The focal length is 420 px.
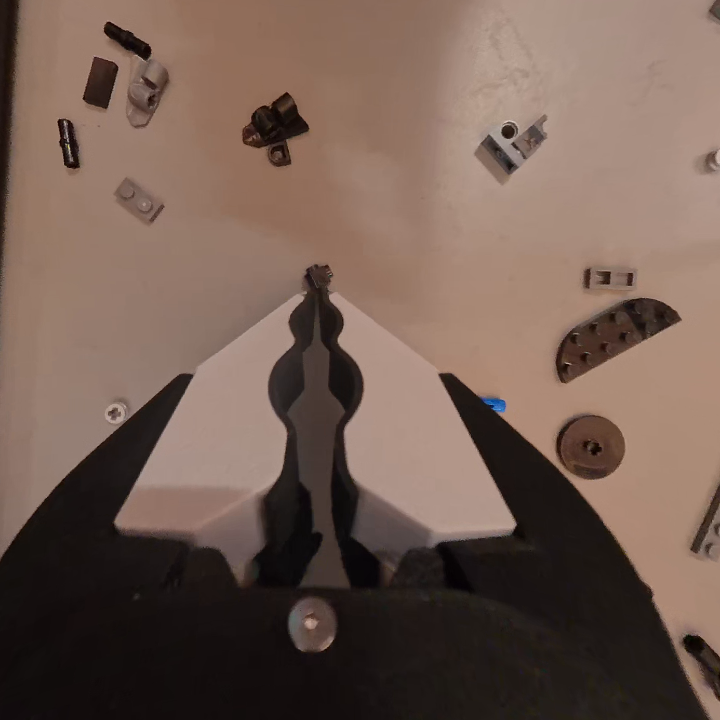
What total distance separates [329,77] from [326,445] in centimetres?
13.7

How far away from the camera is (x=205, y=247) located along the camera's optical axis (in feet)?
0.48

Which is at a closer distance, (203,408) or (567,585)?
(567,585)

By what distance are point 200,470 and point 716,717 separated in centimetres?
22.8

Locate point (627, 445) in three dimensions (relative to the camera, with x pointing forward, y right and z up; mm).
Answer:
(172, 98, -31)

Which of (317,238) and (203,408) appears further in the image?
(317,238)

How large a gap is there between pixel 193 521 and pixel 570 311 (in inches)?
5.93

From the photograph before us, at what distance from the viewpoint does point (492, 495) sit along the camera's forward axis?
0.240ft

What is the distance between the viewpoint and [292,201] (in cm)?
15.0

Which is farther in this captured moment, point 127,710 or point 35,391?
point 35,391

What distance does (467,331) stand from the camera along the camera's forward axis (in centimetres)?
16.2

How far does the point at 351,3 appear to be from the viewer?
14.5 cm

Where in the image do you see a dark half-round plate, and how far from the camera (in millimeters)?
(612, 337), 164 millimeters

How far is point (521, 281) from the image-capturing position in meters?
0.16

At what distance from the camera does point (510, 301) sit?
0.532 feet

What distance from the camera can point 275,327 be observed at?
4.24 inches

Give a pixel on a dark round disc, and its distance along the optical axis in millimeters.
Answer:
[591,447], 169 millimeters

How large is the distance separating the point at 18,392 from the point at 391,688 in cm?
16.4

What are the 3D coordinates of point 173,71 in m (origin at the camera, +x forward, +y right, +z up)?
(0.140, -0.069, 0.106)
